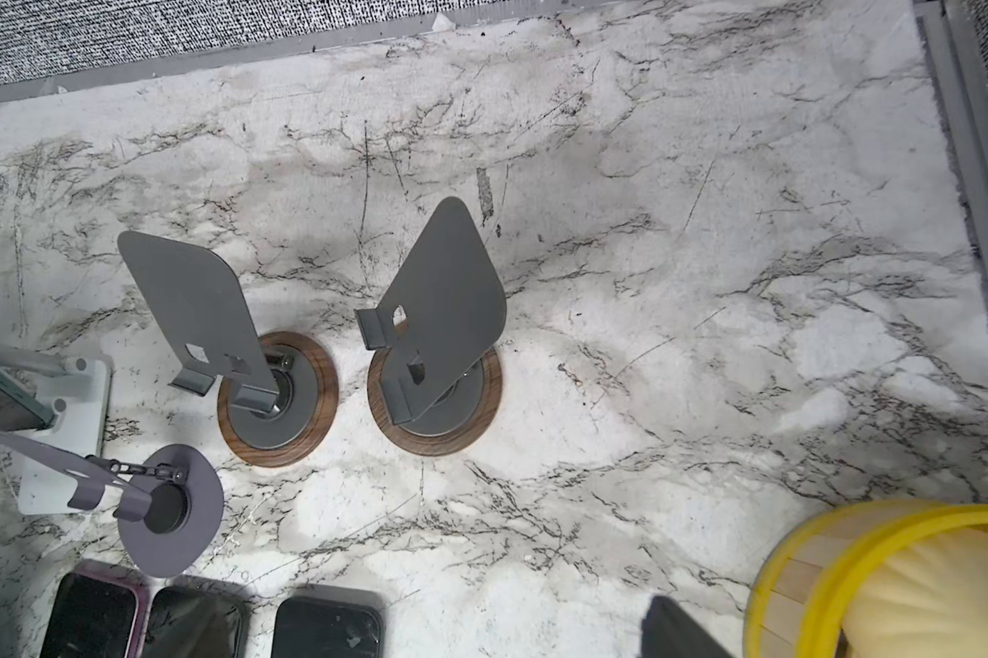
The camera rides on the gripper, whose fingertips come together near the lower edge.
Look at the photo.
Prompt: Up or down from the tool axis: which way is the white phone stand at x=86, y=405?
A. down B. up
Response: A. down

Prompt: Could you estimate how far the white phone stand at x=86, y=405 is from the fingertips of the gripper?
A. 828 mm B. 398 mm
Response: B. 398 mm

